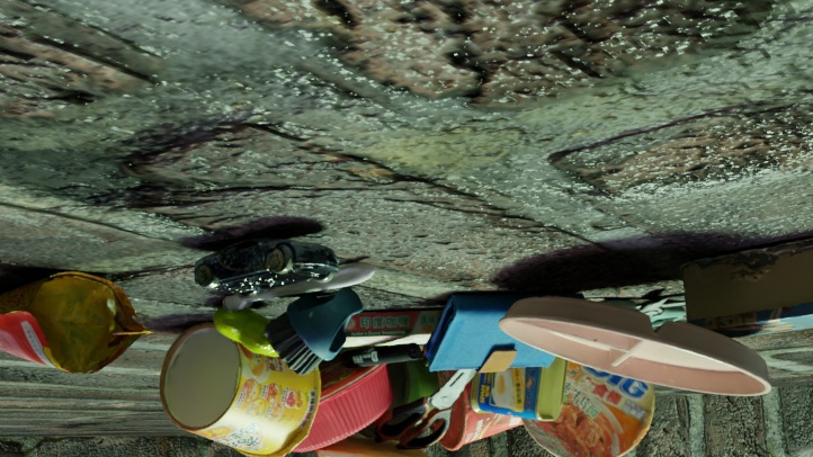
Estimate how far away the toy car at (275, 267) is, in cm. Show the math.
Opposite edges: (194, 279), (335, 252)
Actual size parallel to the image plane ≈ 9.3 cm
Size in pixels = √((335 − 194)² + (279 − 252)²) = 144 px
Focal length ≈ 1030 px
Depth = focal length × actual size ÷ size in pixels = 1030 × 9.3 ÷ 144 = 66.5 cm
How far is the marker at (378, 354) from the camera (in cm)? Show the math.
Opposite edges: (341, 360), (424, 351)
Actual size parallel to the image plane ≈ 8.4 cm
Size in pixels = √((424 − 341)² + (360 − 351)²) = 83 px
Depth = focal length × actual size ÷ size in pixels = 1030 × 8.4 ÷ 83 = 104.2 cm
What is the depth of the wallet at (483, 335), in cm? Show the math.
Opposite edges: (427, 361), (555, 356)
Actual size parallel to the image plane ≈ 12.2 cm
Size in pixels = √((555 − 427)² + (361 − 356)²) = 128 px
Depth = focal length × actual size ÷ size in pixels = 1030 × 12.2 ÷ 128 = 98.2 cm
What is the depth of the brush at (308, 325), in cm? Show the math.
Opposite edges: (281, 358), (355, 292)
Actual size parallel to the image plane ≈ 8.1 cm
Size in pixels = √((355 − 281)² + (358 − 292)²) = 99 px
Depth = focal length × actual size ÷ size in pixels = 1030 × 8.1 ÷ 99 = 84.3 cm
